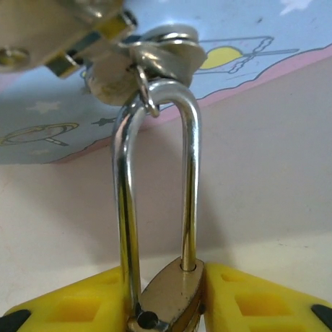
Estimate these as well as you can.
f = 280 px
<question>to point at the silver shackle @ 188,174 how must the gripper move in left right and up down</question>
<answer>right by 0.4 centimeters, up by 3.9 centimeters</answer>
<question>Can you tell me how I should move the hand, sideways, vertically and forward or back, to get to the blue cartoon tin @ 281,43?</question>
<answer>right by 2.4 centimeters, up by 7.1 centimeters, back by 0.1 centimeters</answer>
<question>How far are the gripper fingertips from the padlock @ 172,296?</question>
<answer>1.9 centimeters</answer>
